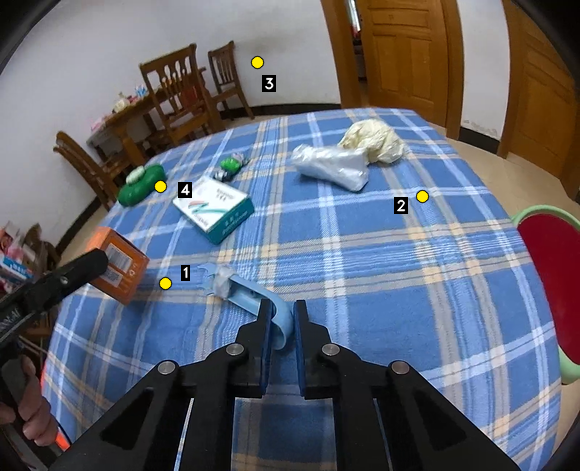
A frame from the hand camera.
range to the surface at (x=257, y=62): 1.526 m
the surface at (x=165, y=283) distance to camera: 0.175 m
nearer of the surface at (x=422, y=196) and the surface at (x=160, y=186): the surface at (x=422, y=196)
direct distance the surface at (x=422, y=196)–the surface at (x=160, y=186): 0.348 m
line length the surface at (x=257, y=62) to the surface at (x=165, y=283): 2.203 m
